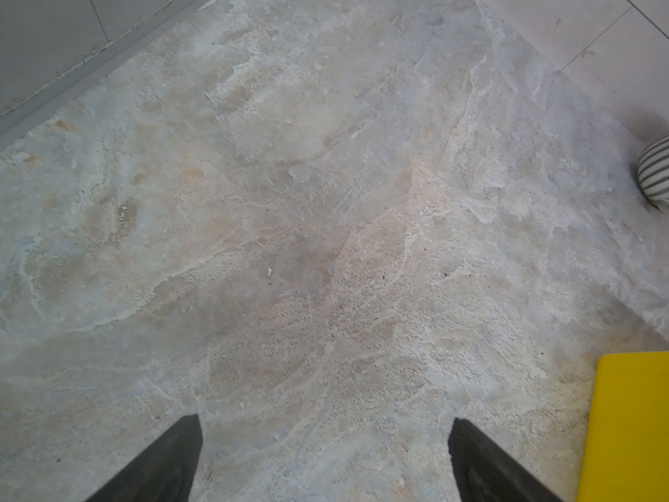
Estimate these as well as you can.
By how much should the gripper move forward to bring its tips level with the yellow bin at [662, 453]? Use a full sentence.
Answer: Looking down the gripper's axis, the fingertips are behind the yellow bin by 5.0 centimetres.
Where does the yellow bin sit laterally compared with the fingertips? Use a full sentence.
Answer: The side offset from the fingertips to the yellow bin works out to 22.4 centimetres to the right.
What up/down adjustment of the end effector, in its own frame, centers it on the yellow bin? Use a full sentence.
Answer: Measured in the wrist cam image, the yellow bin's vertical distance from the end effector's aim line is 10.2 centimetres down.
